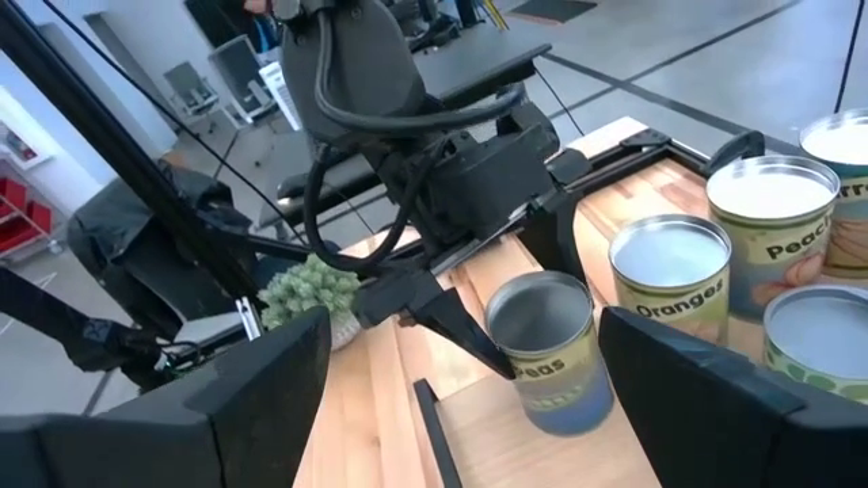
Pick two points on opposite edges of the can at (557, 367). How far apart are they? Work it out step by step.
Actual size ≈ 11.5 cm
Opposite edges: (526, 274), (579, 433)
Size in the image = √((579 - 526)² + (433 - 274)²) = 168 px
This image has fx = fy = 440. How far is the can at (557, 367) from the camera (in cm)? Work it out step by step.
Depth = focal length · actual size / size in the image = 440 · 11.5 / 168 = 30.1 cm
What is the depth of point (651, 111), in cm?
235.3
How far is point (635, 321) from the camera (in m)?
0.094
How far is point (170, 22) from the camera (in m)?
4.354
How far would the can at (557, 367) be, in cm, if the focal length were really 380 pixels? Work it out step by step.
Depth = focal length · actual size / size in the image = 380 · 11.5 / 168 = 26.0 cm
